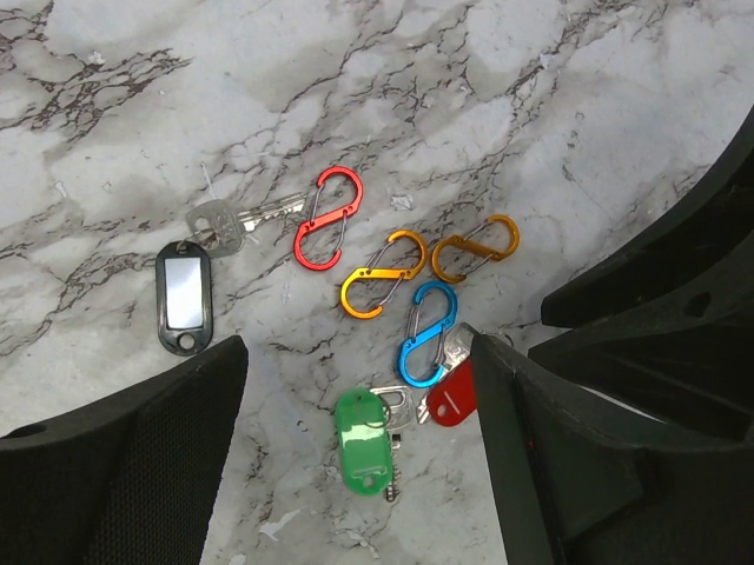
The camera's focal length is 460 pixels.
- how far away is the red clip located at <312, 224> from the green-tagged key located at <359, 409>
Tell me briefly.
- About 8.6cm apart.
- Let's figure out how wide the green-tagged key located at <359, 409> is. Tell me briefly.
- Around 2.2cm across.
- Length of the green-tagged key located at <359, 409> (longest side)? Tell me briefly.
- around 4.8cm
